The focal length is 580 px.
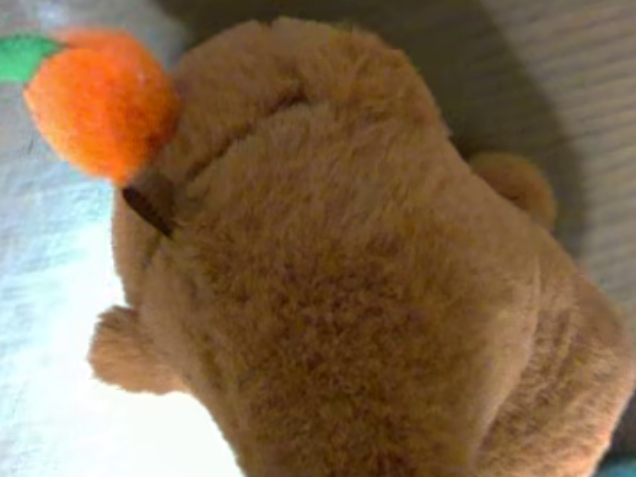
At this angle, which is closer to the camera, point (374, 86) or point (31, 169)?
point (374, 86)

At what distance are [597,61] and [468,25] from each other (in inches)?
1.27

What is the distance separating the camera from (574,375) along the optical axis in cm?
9.6

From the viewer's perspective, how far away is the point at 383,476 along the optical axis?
68 mm

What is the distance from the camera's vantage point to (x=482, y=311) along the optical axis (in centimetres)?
7.7

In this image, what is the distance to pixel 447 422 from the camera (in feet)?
0.23

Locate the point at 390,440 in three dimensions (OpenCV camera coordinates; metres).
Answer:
(0.009, 0.024, 0.068)

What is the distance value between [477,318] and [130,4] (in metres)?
0.09

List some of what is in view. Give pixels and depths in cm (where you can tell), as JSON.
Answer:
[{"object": "orange tuft", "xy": [103, 98]}, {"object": "brown plush toy", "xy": [371, 305], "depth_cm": 7.4}]

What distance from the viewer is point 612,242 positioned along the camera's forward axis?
0.15 metres

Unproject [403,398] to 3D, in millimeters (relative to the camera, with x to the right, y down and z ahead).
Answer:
(11, 20, 70)

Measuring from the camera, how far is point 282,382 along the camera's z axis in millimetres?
72

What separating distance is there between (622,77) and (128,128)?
111 millimetres

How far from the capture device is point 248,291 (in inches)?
3.00

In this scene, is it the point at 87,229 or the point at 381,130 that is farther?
the point at 87,229

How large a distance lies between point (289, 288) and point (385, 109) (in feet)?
0.10

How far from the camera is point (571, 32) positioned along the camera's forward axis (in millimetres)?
127

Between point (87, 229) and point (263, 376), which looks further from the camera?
point (87, 229)
